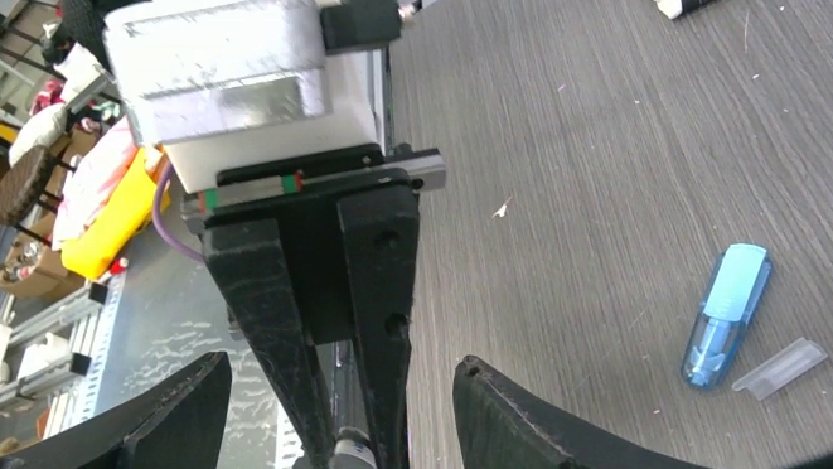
### If I wanted my jaws lined up with the blue pen at (731, 296), how far would I slide sideways? (Unit: m) Answer in a sentence.
The TCP must translate sideways to align with the blue pen at (731, 296), by 0.223 meters right.

### What is the projected distance from the fingertips to the blue pen at (731, 296) along the approach direction? (Unit: m) Answer in a sentence.
The forward distance from the fingertips along the approach axis to the blue pen at (731, 296) is 0.116 meters.

